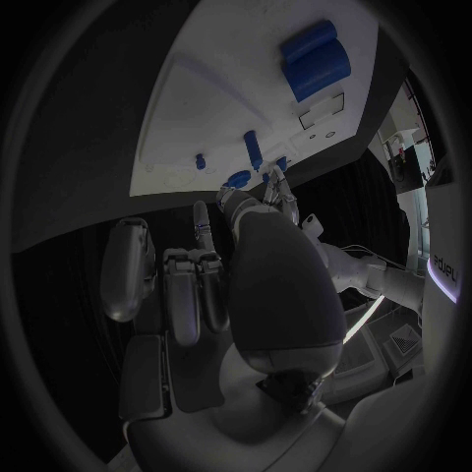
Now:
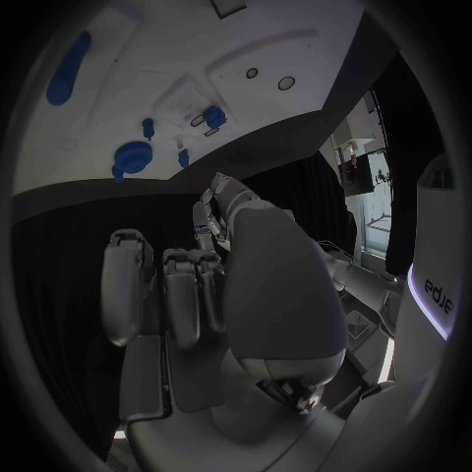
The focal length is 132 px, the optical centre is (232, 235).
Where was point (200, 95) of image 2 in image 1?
[284, 149]
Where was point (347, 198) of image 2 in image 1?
[399, 195]
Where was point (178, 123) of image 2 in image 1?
[270, 161]
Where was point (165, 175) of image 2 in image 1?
[248, 188]
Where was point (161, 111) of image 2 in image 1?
[264, 157]
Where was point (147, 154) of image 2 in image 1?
[248, 178]
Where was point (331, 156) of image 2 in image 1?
[380, 152]
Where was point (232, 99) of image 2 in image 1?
[300, 147]
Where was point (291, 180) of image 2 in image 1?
[343, 182]
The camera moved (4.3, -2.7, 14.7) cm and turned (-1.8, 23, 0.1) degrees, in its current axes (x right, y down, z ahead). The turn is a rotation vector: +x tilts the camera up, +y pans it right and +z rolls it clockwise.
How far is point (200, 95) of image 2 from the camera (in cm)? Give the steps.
Same point in image 1: (284, 149)
Lens distortion: too large to triangulate
Depth by eye ≈ 11.5 cm
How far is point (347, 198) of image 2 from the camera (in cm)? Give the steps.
Same point in image 1: (399, 195)
Lens distortion: too large to triangulate
Depth by eye ≈ 129.7 cm
